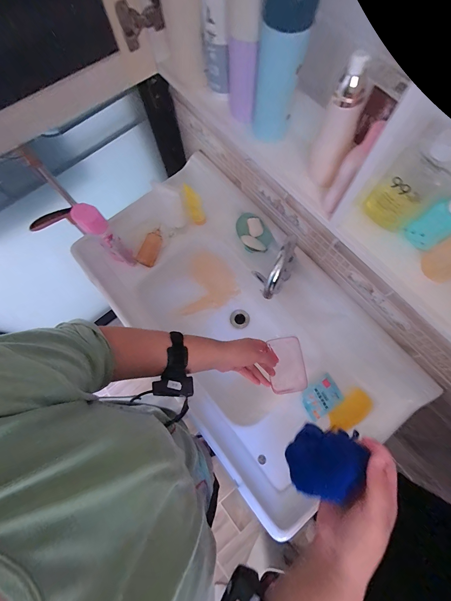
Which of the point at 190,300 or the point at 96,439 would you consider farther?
the point at 190,300

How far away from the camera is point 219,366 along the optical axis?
0.516 meters

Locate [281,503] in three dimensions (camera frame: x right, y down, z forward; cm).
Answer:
(12.7, 45.7, 60.7)

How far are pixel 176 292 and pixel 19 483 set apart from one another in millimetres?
660

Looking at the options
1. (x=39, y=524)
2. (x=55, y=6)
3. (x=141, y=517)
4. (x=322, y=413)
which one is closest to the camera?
(x=39, y=524)

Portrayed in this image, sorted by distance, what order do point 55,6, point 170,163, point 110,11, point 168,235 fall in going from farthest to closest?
1. point 170,163
2. point 168,235
3. point 110,11
4. point 55,6

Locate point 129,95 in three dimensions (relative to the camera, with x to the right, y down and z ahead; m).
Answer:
(-0.228, -0.484, 0.639)

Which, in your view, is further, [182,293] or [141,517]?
[182,293]

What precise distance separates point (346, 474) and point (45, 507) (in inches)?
11.81

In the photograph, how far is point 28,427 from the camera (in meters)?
0.218

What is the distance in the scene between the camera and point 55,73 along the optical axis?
39.7 cm

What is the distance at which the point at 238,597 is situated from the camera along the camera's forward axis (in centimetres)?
30.3

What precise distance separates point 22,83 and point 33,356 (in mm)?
376

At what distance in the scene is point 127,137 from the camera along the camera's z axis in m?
0.743

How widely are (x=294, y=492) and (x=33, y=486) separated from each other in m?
0.592

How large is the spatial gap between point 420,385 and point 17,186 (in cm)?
106.9

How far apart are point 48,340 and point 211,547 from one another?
0.300 m

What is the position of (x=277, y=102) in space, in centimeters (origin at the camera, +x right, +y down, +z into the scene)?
(7.3, -27.7, 37.8)

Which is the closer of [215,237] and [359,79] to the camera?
[359,79]

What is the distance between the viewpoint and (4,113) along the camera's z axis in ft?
1.362

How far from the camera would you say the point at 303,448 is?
0.351m

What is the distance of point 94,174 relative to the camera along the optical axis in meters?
0.776

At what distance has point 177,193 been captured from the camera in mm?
655
